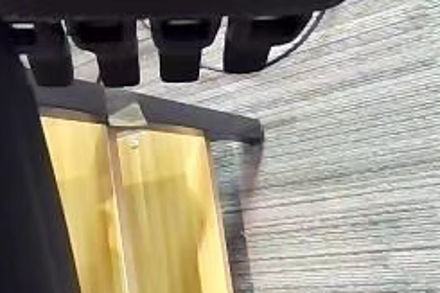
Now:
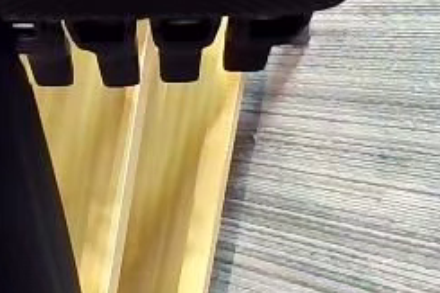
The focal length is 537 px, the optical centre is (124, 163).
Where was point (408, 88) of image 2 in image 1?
[371, 154]
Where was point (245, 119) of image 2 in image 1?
[229, 220]
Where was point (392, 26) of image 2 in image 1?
[334, 103]
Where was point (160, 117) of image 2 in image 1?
[149, 248]
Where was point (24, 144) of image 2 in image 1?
on the gripper
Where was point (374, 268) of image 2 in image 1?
out of view
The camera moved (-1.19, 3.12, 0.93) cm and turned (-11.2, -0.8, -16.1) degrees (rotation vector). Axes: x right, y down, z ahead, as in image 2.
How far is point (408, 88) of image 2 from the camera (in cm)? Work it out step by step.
In image 1: (371, 154)
Lens distortion: small
With the camera's turn undone = (371, 154) rotated by (11.2, 0.8, 16.1) degrees = (390, 120)
Shift in y = 120 - 88 = 32 px
Pixels from centre = 120 - 163 = -43 px
Depth = (focal length * move down - pixels from centre * move ahead) / shift = (537 * 3.12 - (-43) * 0.93) / 32 = (1675.44 - (-39.99)) / 32 = 1715.43 / 32 = 53.6 cm
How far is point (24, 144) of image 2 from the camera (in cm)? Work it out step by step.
In image 1: it moves with the camera, so can't triangulate
Depth ≈ 5.9 cm
